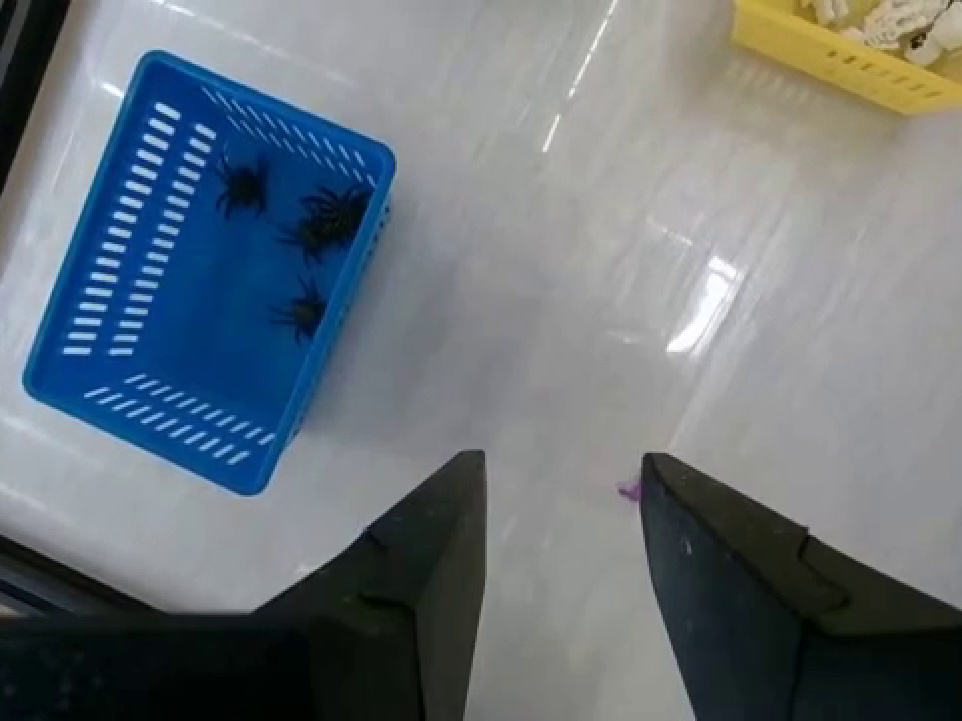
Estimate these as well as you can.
Approach-axis distance from fingertips to the blue basket at (203,301), please. No need to be exact.
209 mm forward.
For alignment with the blue basket at (203,301), would you move the gripper left or right?
Left for the blue basket at (203,301).
